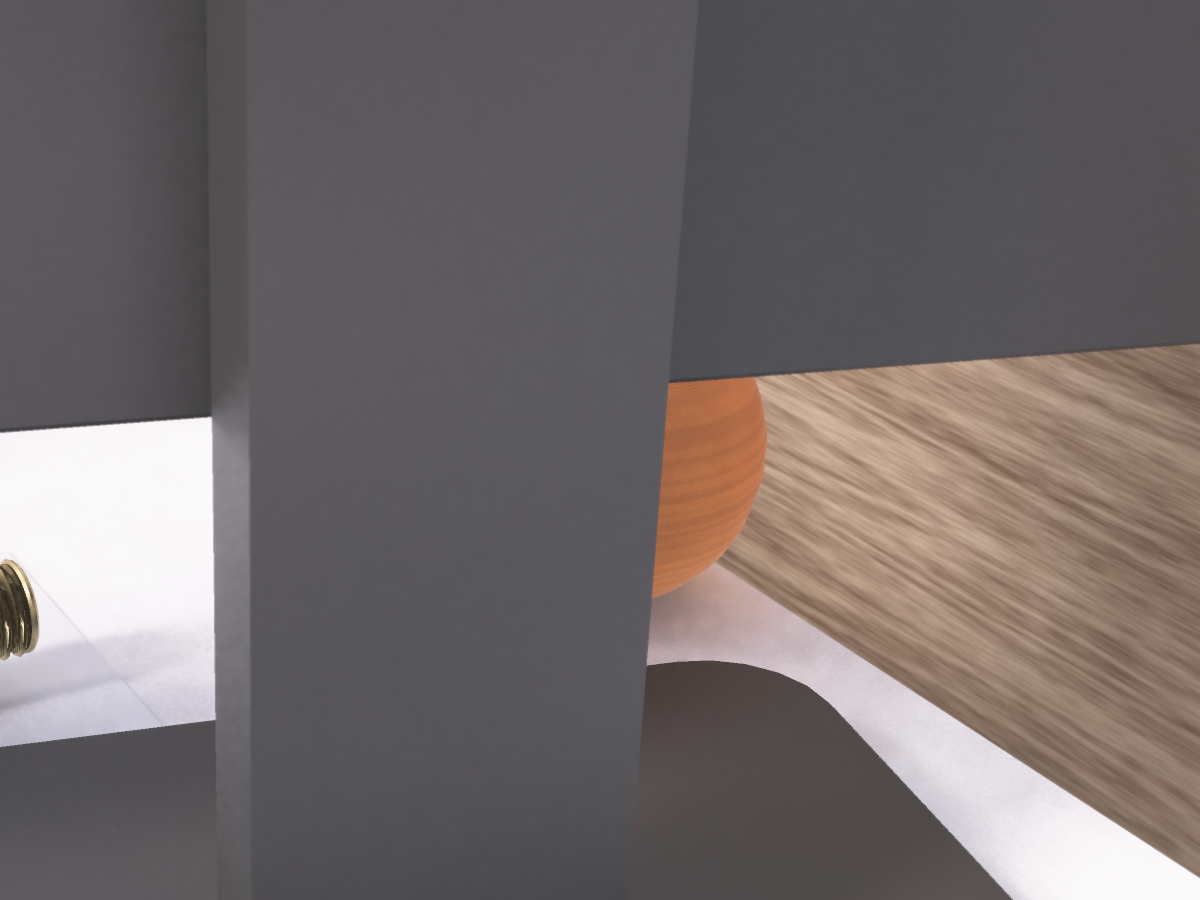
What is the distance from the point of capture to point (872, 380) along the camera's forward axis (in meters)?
0.807

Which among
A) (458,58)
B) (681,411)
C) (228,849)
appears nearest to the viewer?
(458,58)

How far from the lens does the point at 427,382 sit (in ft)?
0.828

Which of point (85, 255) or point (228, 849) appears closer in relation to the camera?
point (85, 255)

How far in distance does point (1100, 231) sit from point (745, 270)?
60 millimetres

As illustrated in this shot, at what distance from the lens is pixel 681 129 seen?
0.825 ft

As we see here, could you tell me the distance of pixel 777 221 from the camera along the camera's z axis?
0.292m

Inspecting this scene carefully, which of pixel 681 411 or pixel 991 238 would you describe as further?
pixel 681 411

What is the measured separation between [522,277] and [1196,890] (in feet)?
0.656

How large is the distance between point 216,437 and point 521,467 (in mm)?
41

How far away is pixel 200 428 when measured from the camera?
553 millimetres

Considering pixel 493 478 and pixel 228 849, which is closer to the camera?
pixel 493 478

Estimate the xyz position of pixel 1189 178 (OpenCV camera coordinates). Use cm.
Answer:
(9.1, -4.2, 31.4)

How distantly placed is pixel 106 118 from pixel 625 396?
74 millimetres

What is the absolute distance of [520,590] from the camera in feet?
0.881

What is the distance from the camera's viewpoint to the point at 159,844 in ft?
1.146

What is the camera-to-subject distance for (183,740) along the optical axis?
381mm

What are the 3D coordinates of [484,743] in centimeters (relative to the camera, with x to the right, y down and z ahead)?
(-1.6, 4.0, 27.6)

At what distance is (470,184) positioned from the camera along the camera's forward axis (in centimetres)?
24.4

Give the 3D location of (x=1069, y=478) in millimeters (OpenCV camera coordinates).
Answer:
(168, 10, 725)

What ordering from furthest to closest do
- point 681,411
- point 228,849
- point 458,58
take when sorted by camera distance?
point 681,411
point 228,849
point 458,58

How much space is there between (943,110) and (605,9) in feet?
0.236

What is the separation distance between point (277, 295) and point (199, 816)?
5.79 inches
